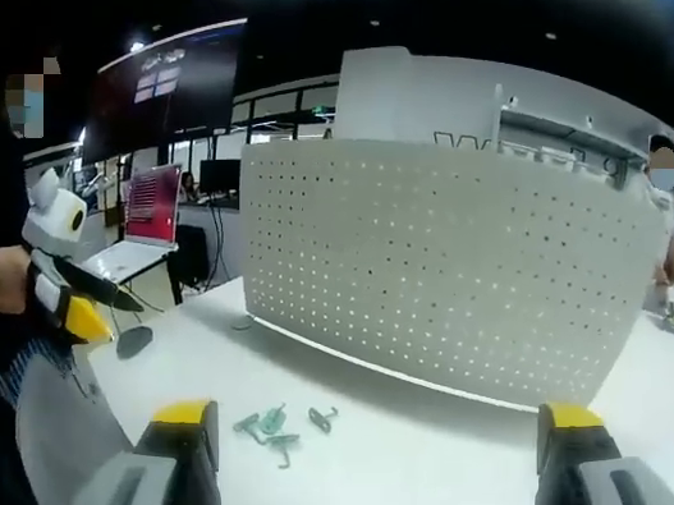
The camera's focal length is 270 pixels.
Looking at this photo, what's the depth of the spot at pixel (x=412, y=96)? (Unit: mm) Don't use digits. two thousand four hundred ninety-one millimetres
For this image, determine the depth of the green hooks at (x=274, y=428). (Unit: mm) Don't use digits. three hundred seven millimetres
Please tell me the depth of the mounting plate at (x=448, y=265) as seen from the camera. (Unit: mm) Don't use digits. three hundred thirty-eight millimetres
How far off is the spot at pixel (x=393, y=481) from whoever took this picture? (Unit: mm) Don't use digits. two hundred thirty millimetres
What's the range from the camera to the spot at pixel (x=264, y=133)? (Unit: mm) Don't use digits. four thousand two hundred sixty-three millimetres
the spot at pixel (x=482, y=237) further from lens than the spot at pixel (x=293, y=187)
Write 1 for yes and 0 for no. 0
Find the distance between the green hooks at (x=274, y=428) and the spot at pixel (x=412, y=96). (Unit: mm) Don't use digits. three thousand forty-four millimetres
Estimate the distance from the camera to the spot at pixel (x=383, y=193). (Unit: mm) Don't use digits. three hundred sixty-two millimetres
